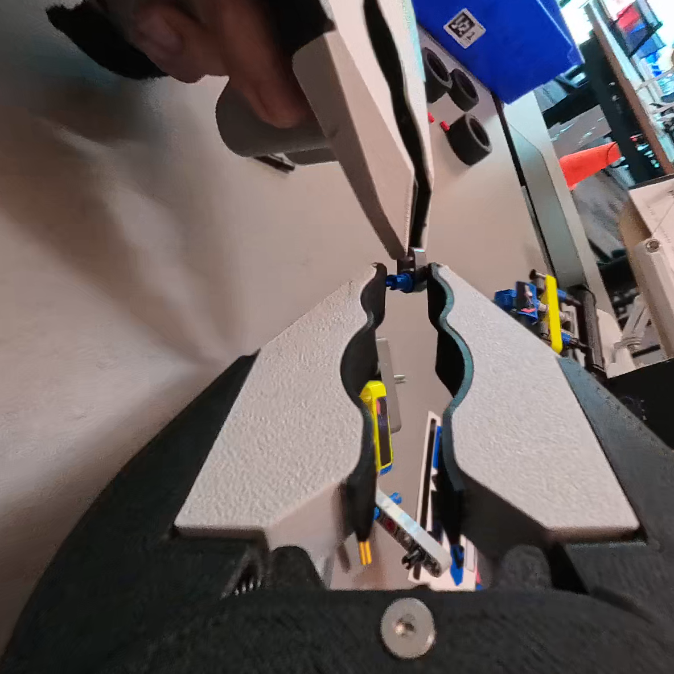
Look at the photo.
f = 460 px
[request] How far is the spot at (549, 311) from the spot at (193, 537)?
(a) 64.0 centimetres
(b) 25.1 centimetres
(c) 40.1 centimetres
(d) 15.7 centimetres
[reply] b
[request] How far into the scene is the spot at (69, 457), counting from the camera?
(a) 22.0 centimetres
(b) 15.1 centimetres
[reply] b
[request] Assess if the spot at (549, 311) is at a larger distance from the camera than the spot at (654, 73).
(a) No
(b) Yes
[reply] a
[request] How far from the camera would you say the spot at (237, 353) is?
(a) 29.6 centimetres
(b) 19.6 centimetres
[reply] b
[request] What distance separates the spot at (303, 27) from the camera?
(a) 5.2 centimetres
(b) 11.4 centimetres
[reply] b
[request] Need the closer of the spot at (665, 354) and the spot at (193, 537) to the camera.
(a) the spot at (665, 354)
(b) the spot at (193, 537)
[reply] b
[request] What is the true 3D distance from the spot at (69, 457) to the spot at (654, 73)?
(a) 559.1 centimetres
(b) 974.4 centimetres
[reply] a
